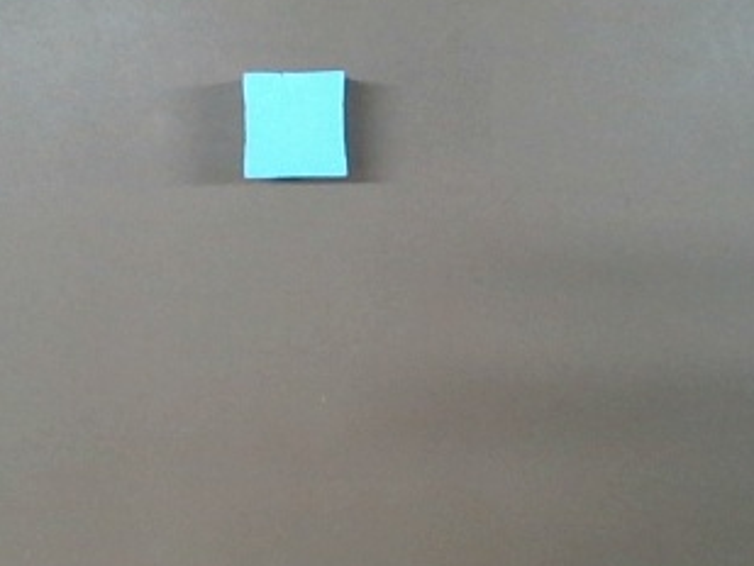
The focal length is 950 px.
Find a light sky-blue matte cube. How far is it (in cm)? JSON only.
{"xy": [296, 111], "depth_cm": 54.4}
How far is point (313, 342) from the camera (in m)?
0.623
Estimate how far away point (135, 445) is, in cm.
63.7
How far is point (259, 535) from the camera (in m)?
0.644
